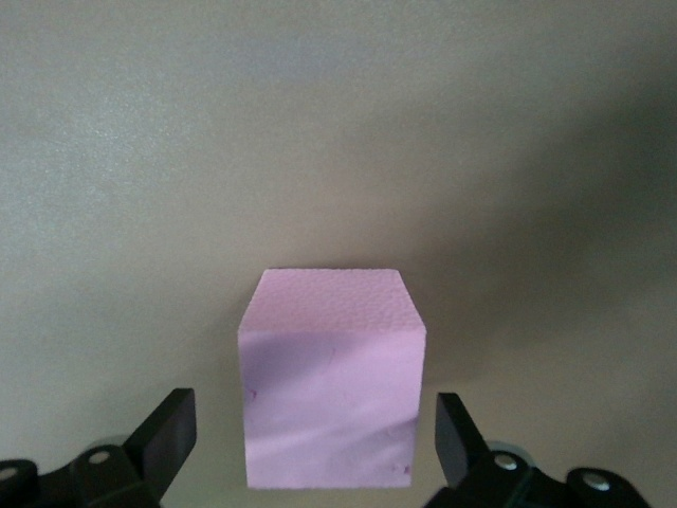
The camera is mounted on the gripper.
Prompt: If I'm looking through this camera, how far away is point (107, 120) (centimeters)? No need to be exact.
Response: Approx. 16 cm.

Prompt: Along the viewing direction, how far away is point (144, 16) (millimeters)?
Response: Approx. 153 mm.

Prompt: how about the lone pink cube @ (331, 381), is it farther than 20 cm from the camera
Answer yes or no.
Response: No.

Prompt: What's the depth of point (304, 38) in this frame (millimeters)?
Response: Approx. 157 mm.

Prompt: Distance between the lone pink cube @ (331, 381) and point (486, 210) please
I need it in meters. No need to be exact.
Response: Approx. 0.10 m.

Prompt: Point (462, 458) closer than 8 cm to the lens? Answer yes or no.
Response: No.

